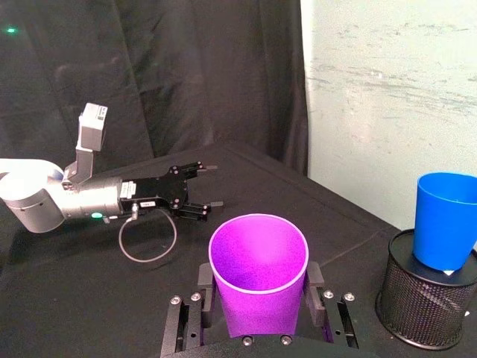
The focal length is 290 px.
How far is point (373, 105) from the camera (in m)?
0.78
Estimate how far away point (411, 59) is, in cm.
65.2
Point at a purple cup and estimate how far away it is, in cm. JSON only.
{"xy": [258, 280], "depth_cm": 18.2}
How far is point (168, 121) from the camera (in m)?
0.85
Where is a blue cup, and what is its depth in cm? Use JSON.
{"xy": [446, 219], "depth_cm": 25.3}
